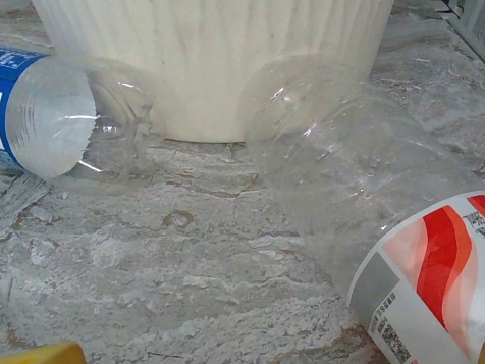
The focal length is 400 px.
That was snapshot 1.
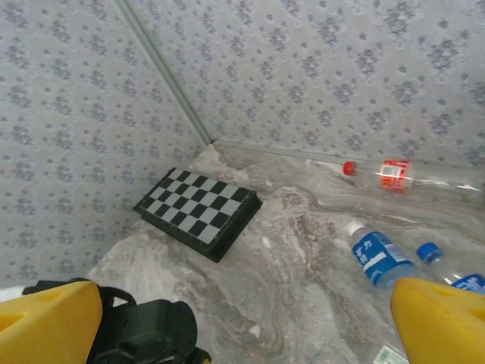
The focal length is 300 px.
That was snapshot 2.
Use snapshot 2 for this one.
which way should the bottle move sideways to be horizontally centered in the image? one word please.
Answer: left
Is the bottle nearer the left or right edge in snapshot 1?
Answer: left
